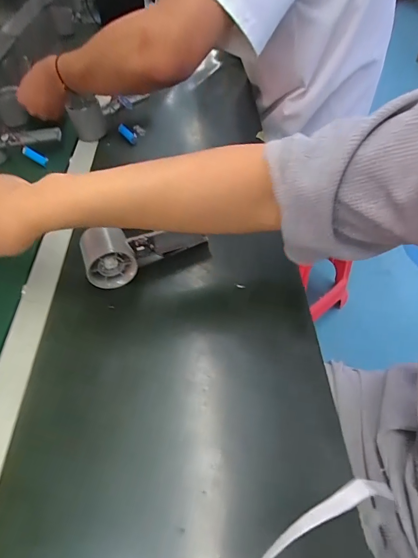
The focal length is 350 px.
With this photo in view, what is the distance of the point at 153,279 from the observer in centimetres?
45.0

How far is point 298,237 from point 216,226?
0.09 m

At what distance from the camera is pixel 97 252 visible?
0.41 m

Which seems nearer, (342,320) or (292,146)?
(292,146)

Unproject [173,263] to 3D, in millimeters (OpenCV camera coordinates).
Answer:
(-46, -19, 458)

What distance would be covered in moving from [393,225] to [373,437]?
29.8 cm

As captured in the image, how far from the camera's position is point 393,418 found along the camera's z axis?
0.40 meters

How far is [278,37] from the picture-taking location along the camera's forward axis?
1.844 feet

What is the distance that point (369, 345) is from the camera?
1056 mm

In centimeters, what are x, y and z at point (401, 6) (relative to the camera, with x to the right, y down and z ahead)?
(102.0, -144.1, 191.1)

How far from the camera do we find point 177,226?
0.36 m

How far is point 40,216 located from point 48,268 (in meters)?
0.11

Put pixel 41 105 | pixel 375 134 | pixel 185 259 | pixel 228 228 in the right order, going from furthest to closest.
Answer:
pixel 41 105, pixel 185 259, pixel 228 228, pixel 375 134

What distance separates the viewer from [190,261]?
0.46 m

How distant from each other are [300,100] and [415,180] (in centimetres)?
47.2

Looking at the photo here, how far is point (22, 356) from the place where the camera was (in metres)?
0.38

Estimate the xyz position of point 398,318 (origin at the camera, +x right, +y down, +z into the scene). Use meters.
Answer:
(0.547, 0.114, 0.986)

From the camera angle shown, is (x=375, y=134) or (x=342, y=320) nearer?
(x=375, y=134)

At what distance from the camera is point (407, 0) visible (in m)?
1.94

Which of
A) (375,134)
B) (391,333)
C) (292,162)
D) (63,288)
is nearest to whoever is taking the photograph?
(375,134)

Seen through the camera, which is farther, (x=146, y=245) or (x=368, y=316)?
(x=368, y=316)

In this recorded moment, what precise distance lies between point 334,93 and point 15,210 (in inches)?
23.19

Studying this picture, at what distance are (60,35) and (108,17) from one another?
0.15m
